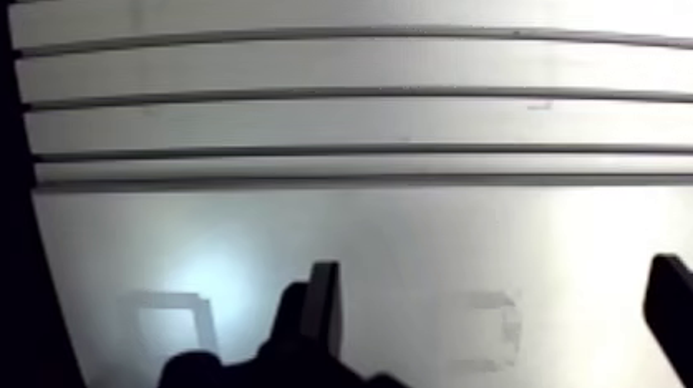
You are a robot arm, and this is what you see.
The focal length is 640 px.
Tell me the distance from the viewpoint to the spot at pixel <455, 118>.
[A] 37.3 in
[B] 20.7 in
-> B
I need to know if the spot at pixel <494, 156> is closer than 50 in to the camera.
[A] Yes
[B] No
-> A
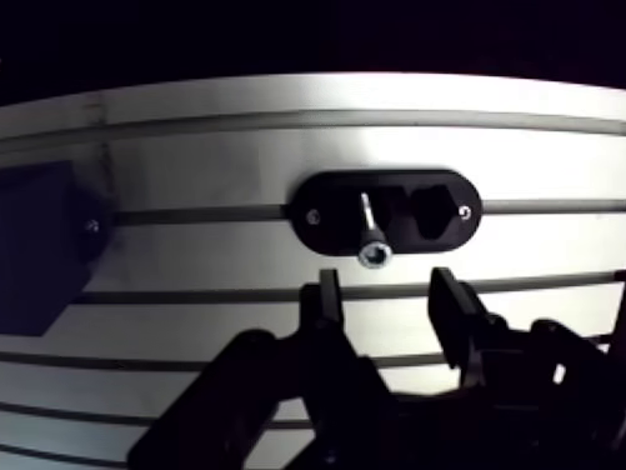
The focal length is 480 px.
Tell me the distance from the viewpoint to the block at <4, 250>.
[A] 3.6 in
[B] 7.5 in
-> B
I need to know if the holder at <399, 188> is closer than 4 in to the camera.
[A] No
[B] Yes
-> A
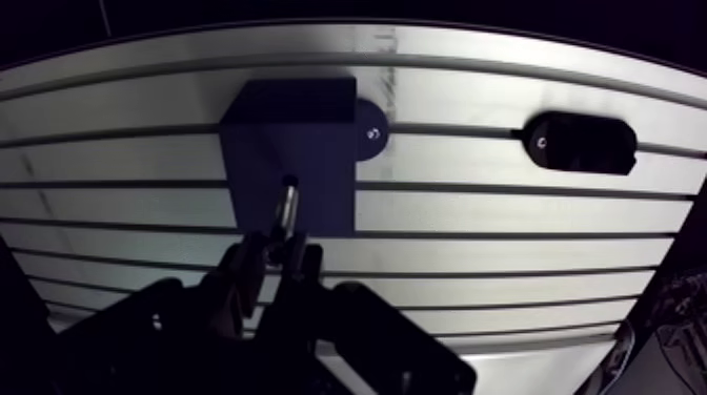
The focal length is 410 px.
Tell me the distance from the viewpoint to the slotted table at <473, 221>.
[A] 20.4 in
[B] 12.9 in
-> B
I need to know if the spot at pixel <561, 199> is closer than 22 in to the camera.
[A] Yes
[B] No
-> A
